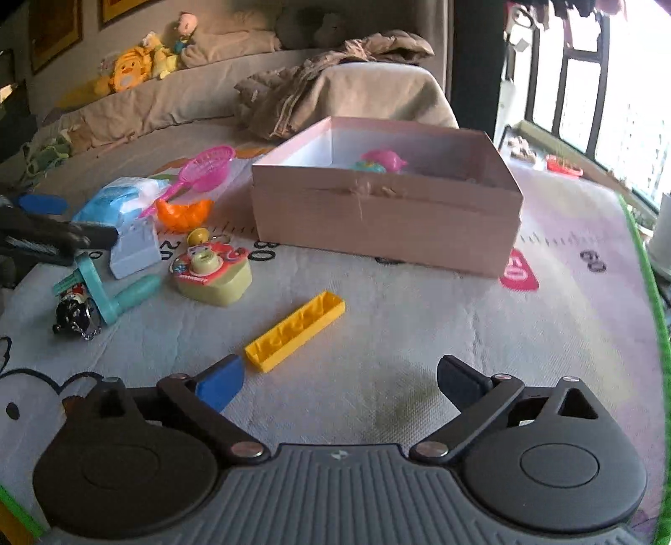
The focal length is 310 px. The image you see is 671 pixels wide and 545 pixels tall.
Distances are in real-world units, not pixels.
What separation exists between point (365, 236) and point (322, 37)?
4.188 feet

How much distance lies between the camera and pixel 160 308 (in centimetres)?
20.3

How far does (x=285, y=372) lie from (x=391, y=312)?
0.076 m

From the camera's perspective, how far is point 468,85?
0.901m

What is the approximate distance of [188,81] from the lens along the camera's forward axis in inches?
42.10

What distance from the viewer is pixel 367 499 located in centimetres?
4.3

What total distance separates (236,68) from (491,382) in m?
1.418

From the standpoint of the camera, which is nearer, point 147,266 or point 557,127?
point 147,266

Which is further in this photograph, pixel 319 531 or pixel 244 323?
pixel 244 323

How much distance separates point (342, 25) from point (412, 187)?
131.1 cm

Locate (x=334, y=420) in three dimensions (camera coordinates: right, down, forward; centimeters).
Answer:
(-0.2, 6.7, 14.2)

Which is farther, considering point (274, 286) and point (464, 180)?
point (464, 180)

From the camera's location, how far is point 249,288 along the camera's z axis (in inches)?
8.54

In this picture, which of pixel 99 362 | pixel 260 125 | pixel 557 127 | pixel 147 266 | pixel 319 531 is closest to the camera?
pixel 319 531

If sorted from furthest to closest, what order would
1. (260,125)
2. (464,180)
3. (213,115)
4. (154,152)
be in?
1. (213,115)
2. (154,152)
3. (260,125)
4. (464,180)

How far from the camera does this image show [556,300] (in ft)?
0.645

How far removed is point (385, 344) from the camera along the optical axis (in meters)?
0.177

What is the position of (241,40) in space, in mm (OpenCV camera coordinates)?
(-418, -1036, 990)

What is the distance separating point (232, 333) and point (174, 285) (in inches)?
3.13

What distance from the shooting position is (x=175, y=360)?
168mm

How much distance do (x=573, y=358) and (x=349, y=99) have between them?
2.088 ft

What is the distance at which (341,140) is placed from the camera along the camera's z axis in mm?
367

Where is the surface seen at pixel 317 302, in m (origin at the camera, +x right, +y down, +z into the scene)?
(-0.013, 0.012, 0.187)
